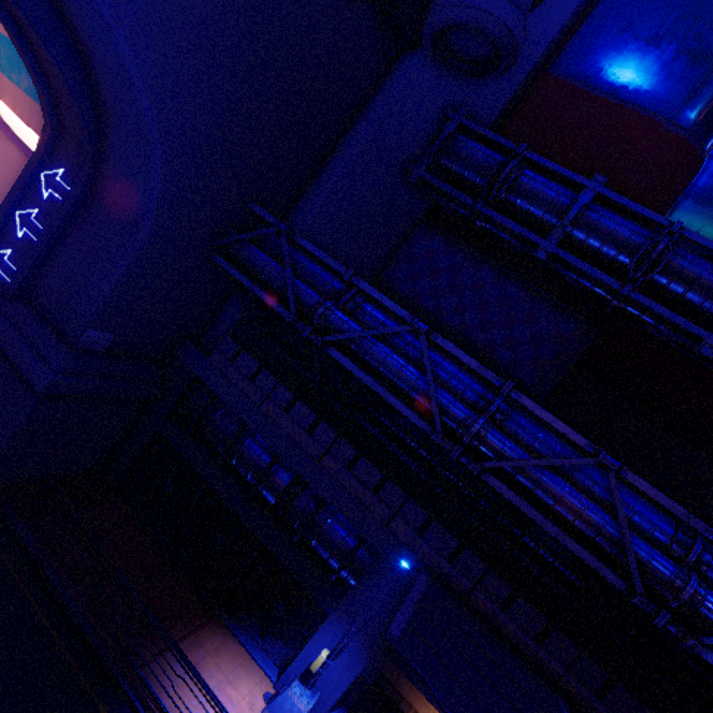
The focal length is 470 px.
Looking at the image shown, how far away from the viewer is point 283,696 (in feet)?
40.7

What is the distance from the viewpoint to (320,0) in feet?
38.3

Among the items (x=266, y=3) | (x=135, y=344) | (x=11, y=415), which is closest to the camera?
(x=266, y=3)

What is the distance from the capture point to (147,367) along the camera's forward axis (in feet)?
49.2

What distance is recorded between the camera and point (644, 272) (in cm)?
1405

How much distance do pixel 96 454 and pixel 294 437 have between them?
685cm

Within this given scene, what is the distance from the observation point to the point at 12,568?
11289 mm

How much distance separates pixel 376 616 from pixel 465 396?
20.8 ft

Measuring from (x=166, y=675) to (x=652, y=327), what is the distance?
52.4 feet

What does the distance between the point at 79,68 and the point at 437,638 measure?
14.9m

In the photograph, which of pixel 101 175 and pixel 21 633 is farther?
pixel 101 175

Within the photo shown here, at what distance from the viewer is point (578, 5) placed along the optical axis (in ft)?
54.1

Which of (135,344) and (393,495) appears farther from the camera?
(135,344)

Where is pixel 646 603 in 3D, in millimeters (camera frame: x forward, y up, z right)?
(9672, -4869, 5698)

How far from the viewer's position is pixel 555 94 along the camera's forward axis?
17.1m

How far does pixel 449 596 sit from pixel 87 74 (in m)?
15.4

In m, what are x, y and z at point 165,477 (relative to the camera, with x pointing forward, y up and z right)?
(15.82, -4.11, -6.54)

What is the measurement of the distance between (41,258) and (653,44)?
21.2 meters

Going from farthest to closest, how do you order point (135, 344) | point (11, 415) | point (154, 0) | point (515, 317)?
point (515, 317), point (135, 344), point (11, 415), point (154, 0)

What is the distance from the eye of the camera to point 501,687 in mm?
9464

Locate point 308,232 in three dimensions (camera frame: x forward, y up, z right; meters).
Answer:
(15.88, 4.25, -1.65)

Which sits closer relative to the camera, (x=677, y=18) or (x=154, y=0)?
(x=154, y=0)

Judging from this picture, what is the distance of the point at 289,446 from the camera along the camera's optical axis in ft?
46.1
